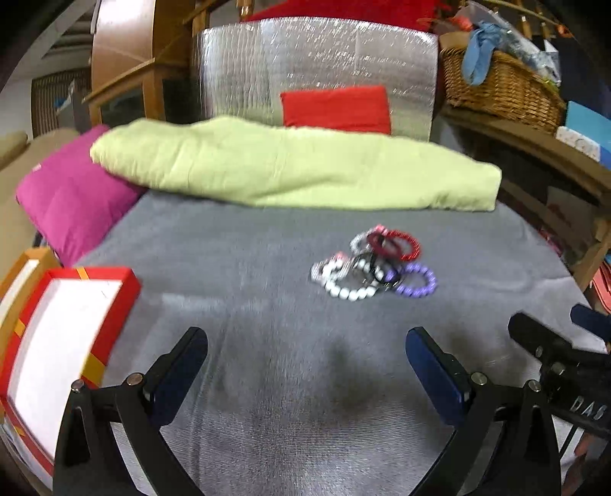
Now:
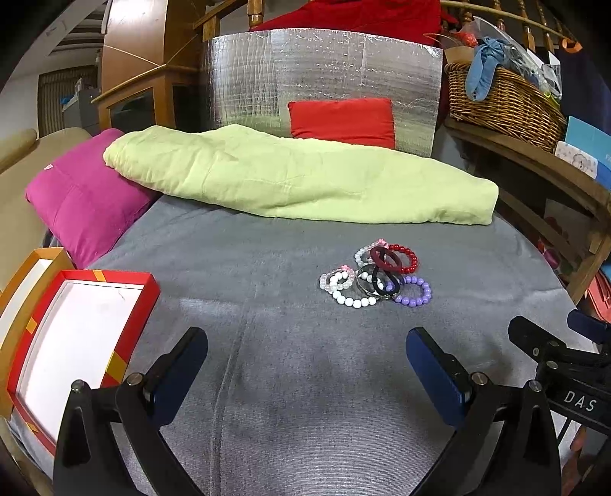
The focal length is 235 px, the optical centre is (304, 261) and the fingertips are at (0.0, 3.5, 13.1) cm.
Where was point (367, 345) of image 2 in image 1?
[364, 343]
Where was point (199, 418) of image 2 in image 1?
[176, 426]
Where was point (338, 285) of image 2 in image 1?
[332, 276]
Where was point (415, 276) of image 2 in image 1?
[417, 264]
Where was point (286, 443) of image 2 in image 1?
[272, 457]
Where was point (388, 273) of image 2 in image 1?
[387, 261]
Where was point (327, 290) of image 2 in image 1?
[319, 281]
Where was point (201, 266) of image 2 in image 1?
[186, 260]
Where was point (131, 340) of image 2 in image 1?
[109, 339]
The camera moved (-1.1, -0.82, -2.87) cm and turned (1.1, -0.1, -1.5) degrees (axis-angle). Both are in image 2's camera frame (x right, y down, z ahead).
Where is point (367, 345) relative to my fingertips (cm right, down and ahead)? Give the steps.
Same point in image 1: (364, 343)
Lens distortion: small
Without the rotation = (364, 343) rotated by (-1.1, 0.1, 1.5) degrees = (363, 350)
Parallax in y = 350 - 345 = 5 px, too small to triangulate
Depth by eye ≈ 22.1 cm
Right of the camera ≈ 6.3 cm
Down from the camera ≈ 8.5 cm
From the fingertips = (right, down, depth) - fingertips = (6.3, 8.5, 22.1) - (0.0, 3.5, 13.1) = (6.3, 5.0, 9.0) cm
Would the fingertips close on that exact spot? no
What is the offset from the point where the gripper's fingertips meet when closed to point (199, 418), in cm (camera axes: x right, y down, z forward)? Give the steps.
Same point in image 1: (176, 426)
Lens distortion: too large to triangulate
Depth by eye ≈ 15.5 cm
Right of the camera ≈ -9.2 cm
Down from the camera ≈ 13.7 cm
From the fingertips = (right, down, depth) - fingertips = (-9.2, 13.7, 15.5) - (0.0, 3.5, 13.1) = (-9.2, 10.2, 2.4) cm
Would the fingertips close on that exact spot? no
